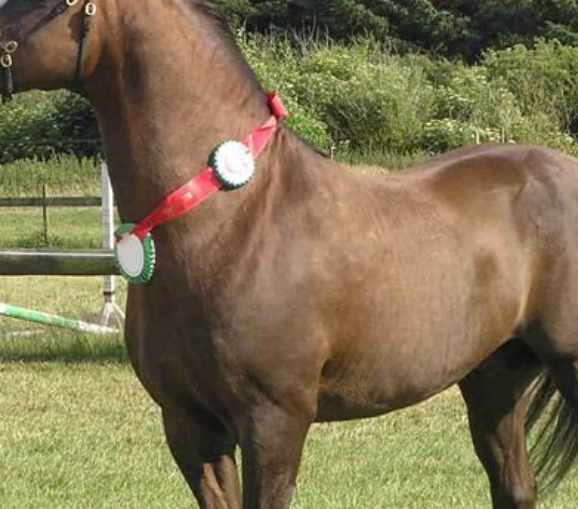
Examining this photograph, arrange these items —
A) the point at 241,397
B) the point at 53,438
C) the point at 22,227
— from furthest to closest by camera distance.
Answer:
the point at 22,227
the point at 53,438
the point at 241,397

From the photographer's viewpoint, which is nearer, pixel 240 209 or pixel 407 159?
pixel 240 209

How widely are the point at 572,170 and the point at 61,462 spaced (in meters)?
4.08

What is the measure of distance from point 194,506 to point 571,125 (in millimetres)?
32350

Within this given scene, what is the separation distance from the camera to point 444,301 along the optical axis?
4013 millimetres

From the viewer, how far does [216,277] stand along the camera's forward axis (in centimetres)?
355

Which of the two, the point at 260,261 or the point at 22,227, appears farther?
the point at 22,227

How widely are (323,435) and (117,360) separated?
3367 millimetres

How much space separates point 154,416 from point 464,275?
5.08 metres

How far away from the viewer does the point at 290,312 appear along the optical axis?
360cm

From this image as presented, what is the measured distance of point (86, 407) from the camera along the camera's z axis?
915 cm

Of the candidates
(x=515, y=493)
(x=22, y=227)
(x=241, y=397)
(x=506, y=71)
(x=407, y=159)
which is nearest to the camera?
(x=241, y=397)

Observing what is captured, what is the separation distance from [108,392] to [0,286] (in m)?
7.64

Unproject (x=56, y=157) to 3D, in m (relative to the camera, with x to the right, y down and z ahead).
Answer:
(-5.83, -2.44, 32.53)

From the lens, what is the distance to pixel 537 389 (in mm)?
4824

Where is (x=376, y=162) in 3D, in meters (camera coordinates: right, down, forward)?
(1.91, -2.03, 28.97)

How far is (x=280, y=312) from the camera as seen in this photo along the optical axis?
141 inches

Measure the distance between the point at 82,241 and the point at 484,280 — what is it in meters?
16.5

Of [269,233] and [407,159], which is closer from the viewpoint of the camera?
[269,233]

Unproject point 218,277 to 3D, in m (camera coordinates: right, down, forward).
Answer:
(-0.19, 0.06, 3.55)

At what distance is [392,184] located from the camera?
413 cm

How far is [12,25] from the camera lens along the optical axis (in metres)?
3.51

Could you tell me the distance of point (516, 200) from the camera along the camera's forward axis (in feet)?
14.4
